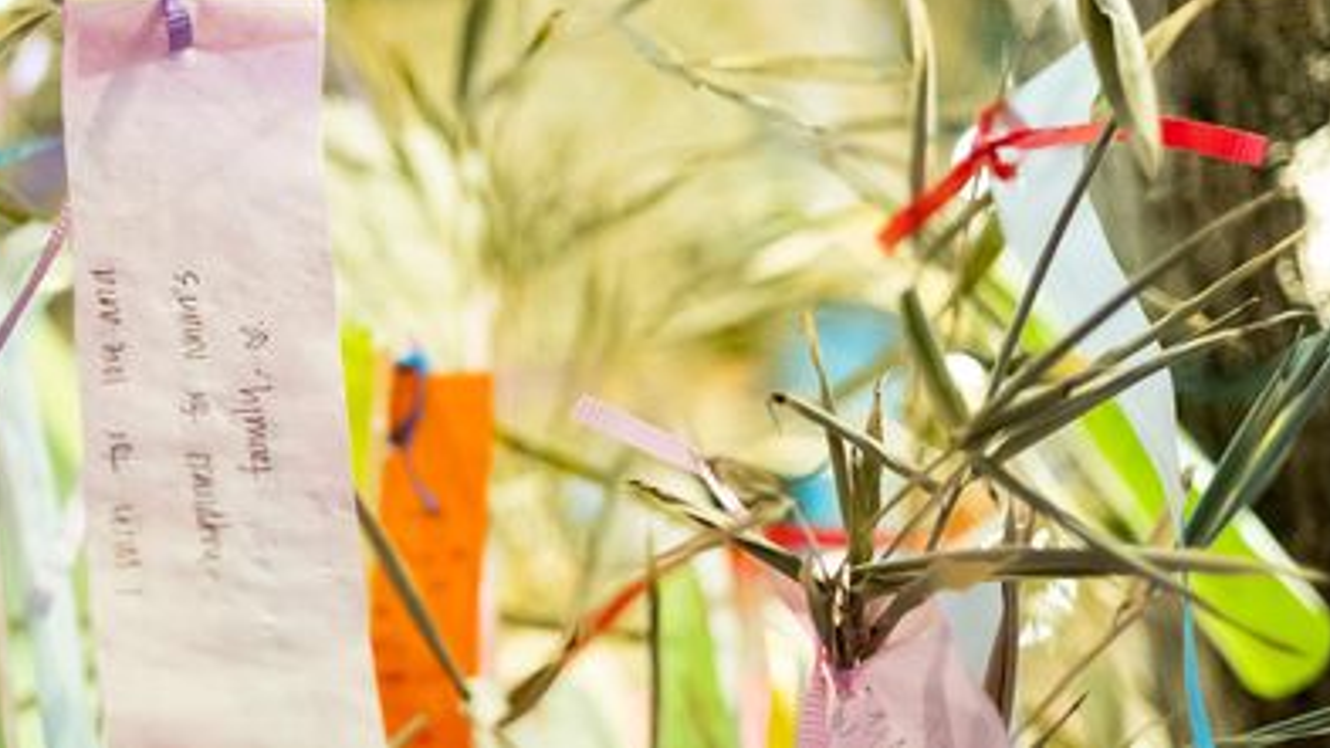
The distance from the camera to the red ribbon seen at x=1027, y=137 is eighty-six centimetres.
